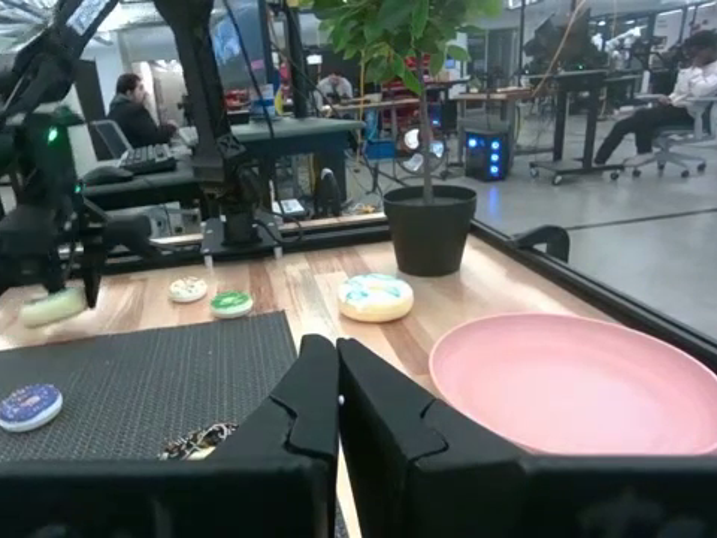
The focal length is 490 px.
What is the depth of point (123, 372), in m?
0.46
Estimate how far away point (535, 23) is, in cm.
362.7
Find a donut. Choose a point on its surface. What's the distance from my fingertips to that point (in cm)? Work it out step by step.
Where the fingertips would meet: at (336, 355), depth ≈ 10.9 cm
Donut: at (53, 308), depth ≈ 53.9 cm
Forward = object depth − fingertip depth = 53.9 − 10.9 = 43.0 cm
Right of the fingertips ≈ -27.5 cm
Down from the fingertips ≈ 2.2 cm
Distance = √(forward² + right² + down²) = √(43.0² + (-27.5)² + 2.2²) = 51.1 cm
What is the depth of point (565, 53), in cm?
363.8
